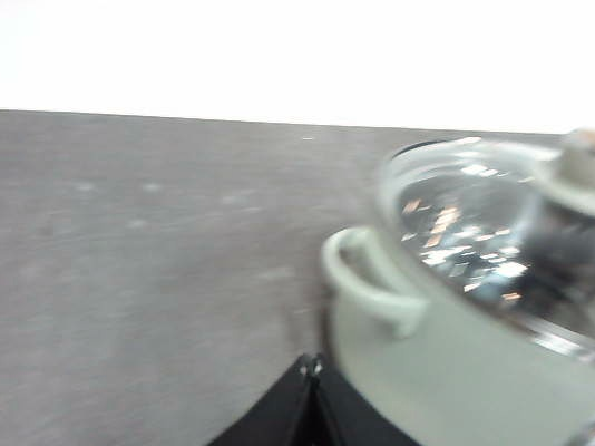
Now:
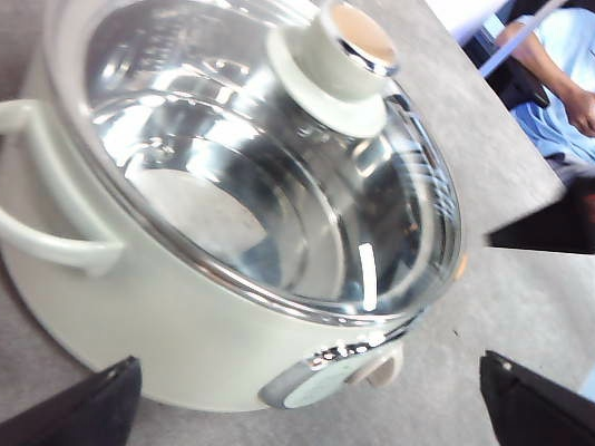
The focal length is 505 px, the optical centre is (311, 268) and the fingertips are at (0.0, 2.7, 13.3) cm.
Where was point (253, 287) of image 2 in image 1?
[546, 334]
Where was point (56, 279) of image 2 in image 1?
[373, 346]
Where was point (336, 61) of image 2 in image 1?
[592, 165]
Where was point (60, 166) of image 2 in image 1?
[387, 260]
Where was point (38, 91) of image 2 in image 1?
[369, 221]
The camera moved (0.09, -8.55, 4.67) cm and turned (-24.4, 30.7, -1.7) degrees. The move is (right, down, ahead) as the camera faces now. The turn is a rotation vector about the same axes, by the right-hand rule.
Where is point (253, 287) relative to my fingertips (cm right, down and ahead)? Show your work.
Match in image 1: (546, 334)
Lens distortion: small
With the camera's turn undone = (546, 334) rotated by (24.4, -30.7, 1.7) degrees = (261, 115)
Shift in y = 115 - 287 = -172 px
Pixels from centre = 115 - 268 = -153 px
Depth = (focal length * move down - pixels from centre * move ahead) / shift = (505 * (-8.55) - (-153) * 4.67) / (-172) = (-4317.75 - (-714.51)) / (-172) = -3603.24 / (-172) = 20.9 cm
Right of the camera = (x - centre x) * depth / focal length = (253 - 311) * 20.9 / 505 = -2.4 cm
Down from the camera = (y - centre y) * depth / focal length = (287 - 268) * 20.9 / 505 = 0.8 cm
Offset = (right, down, depth) - fingertips = (-2.4, 0.8, 20.9) - (0.0, 2.7, 13.3) = (-2.4, -1.9, 7.6) cm
Between the fingers? no
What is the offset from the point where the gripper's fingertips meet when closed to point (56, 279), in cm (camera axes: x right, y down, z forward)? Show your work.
Match in image 1: (373, 346)
Lens distortion: small
With the camera's turn undone = (373, 346) rotated by (24.4, -30.7, 1.7) degrees = (83, 116)
Shift in y = 116 - 279 = -163 px
Pixels from centre = 116 - 268 = -152 px
Depth = (focal length * move down - pixels from centre * move ahead) / shift = (505 * (-8.55) - (-152) * 4.67) / (-163) = (-4317.75 - (-709.84)) / (-163) = -3607.91 / (-163) = 22.1 cm
Right of the camera = (x - centre x) * depth / focal length = (56 - 311) * 22.1 / 505 = -11.2 cm
Down from the camera = (y - centre y) * depth / focal length = (279 - 268) * 22.1 / 505 = 0.5 cm
Offset = (right, down, depth) - fingertips = (-11.2, 0.5, 22.1) - (0.0, 2.7, 13.3) = (-11.2, -2.2, 8.8) cm
Between the fingers? no
